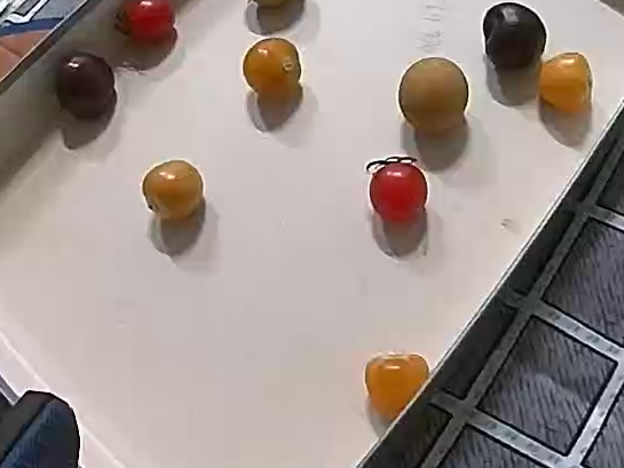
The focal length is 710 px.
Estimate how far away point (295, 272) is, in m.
0.24
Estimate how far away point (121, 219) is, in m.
0.26
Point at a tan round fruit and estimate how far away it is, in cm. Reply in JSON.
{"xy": [435, 90], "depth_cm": 25.1}
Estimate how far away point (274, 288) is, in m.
0.24
